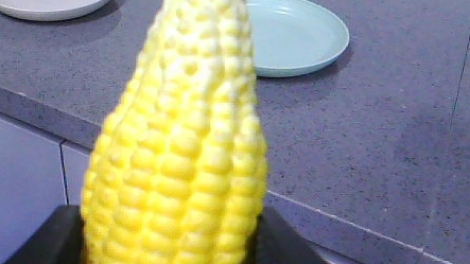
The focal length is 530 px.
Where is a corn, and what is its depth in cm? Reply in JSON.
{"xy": [175, 188], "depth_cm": 10.0}
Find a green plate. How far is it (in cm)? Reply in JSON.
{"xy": [300, 37], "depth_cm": 70.7}
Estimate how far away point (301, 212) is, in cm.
48.3
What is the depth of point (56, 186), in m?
0.696
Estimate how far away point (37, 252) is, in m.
0.092
